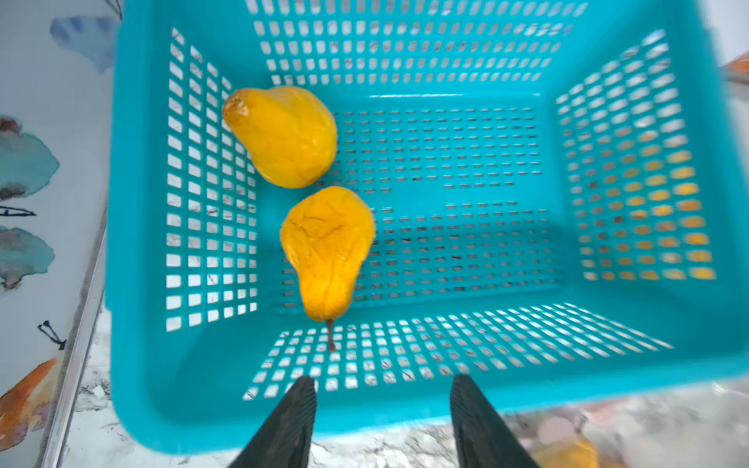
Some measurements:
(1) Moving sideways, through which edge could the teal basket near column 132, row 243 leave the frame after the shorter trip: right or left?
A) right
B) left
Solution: B)
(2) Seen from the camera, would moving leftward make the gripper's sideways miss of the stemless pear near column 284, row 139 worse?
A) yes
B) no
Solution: B)
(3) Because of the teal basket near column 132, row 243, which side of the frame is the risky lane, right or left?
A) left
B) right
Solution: A)
